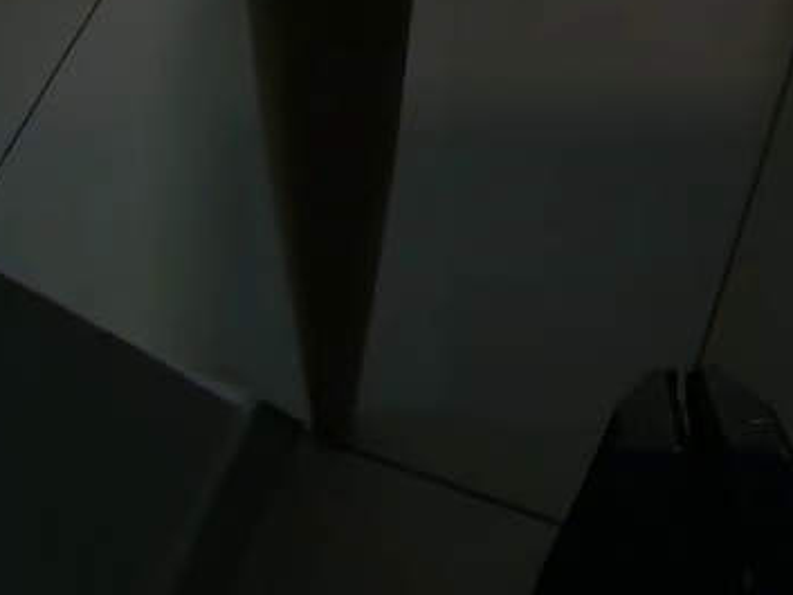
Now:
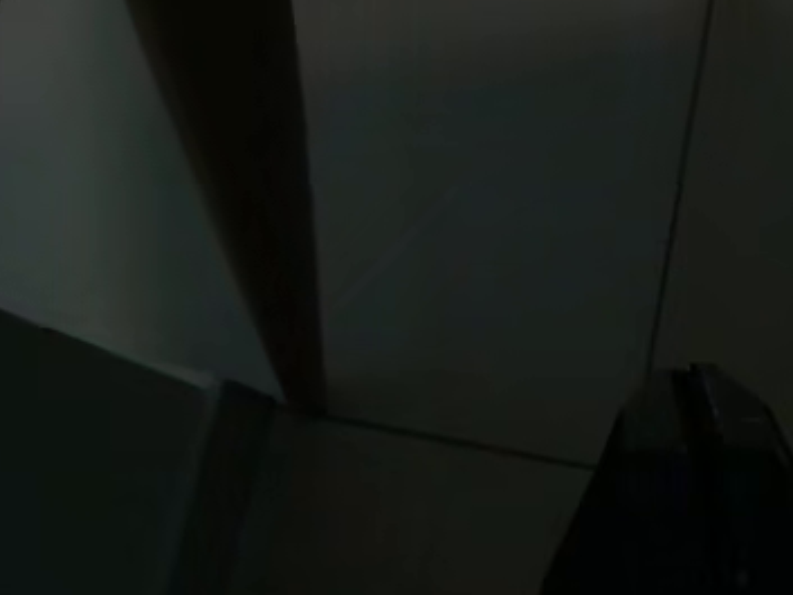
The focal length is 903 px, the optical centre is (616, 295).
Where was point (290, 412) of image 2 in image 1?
[315, 439]
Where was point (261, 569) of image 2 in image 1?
[261, 592]
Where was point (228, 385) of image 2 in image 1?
[261, 405]
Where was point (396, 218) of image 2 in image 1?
[447, 263]
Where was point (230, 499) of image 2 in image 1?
[243, 518]
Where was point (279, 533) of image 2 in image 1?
[285, 559]
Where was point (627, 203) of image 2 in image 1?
[675, 280]
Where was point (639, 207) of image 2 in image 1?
[685, 286]
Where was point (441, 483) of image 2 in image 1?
[452, 533]
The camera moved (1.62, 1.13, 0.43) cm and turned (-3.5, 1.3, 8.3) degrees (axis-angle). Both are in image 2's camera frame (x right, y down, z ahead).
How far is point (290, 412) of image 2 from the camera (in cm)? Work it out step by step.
Same point in image 1: (315, 439)
Lens distortion: small
Corrected for the turn = (315, 439) rotated by (3.5, -1.3, -8.3) degrees = (315, 427)
Parallax in x = 315 - 290 = 25 px
Pixels from centre = 315 - 616 = -301 px
Depth = (focal length * move right - pixels from centre * move ahead) / parallax = (903 * 1.62 - (-301) * 0.43) / 25 = (1462.86 - (-129.43)) / 25 = 1592.29 / 25 = 63.7 cm
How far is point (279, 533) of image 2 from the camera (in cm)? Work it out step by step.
Same point in image 1: (285, 559)
Lens distortion: small
Corrected for the turn = (285, 559) rotated by (3.5, -1.3, -8.3) degrees = (305, 548)
Parallax in x = 305 - 279 = 26 px
Pixels from centre = 305 - 616 = -311 px
Depth = (focal length * move right - pixels from centre * move ahead) / parallax = (903 * 1.62 - (-311) * 0.43) / 26 = (1462.86 - (-133.73)) / 26 = 1596.59 / 26 = 61.4 cm
